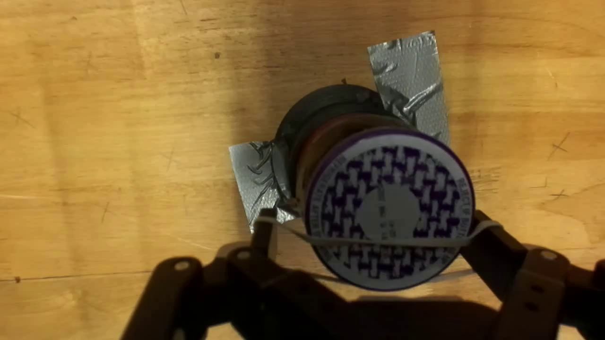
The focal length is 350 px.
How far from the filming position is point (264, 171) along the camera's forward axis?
0.872 ft

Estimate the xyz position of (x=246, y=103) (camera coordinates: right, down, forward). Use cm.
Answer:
(-4.3, -5.0, 25.6)

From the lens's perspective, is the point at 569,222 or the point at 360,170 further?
the point at 569,222

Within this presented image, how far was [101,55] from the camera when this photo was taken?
246 millimetres

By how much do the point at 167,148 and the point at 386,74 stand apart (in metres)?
0.172

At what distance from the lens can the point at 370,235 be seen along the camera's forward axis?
13.4cm

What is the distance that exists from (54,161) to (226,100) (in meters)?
0.138

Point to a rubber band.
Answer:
[387, 242]

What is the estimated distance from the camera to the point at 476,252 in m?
0.146

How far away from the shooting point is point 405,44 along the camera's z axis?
24.9 cm

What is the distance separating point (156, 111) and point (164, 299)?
0.195 meters

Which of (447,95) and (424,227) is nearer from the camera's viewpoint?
(424,227)

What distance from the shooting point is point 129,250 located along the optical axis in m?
0.279

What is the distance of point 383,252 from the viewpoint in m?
0.135

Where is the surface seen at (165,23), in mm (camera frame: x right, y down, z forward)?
(-97, -104, 243)

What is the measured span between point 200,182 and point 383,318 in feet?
0.685

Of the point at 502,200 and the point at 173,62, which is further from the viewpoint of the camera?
the point at 502,200

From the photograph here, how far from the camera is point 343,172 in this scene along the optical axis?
12.8 cm
